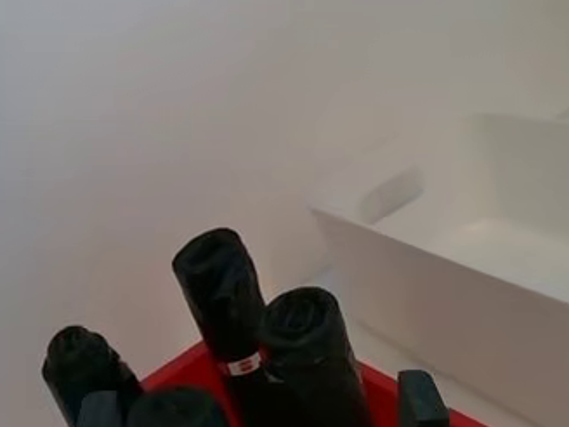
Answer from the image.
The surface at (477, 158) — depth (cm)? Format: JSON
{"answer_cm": 62.3}
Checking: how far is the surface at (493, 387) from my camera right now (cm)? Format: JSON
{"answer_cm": 45.4}
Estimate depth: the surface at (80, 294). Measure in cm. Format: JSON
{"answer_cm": 51.8}
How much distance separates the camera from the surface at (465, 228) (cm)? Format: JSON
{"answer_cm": 64.7}
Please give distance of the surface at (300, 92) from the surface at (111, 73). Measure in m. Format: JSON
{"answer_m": 0.182}
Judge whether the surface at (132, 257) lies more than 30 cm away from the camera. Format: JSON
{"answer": true}
